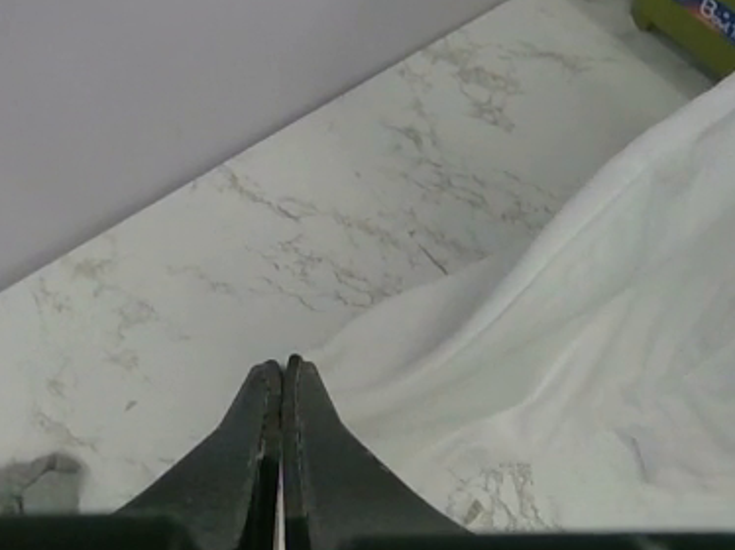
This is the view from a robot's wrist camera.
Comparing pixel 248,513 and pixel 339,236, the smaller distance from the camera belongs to pixel 248,513.
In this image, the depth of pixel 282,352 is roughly 66.7 cm.
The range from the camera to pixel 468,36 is 83.3 cm.
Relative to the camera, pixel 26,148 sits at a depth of 60.0 cm.
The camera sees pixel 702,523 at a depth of 60.2 cm.
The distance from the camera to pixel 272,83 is 72.5 cm.
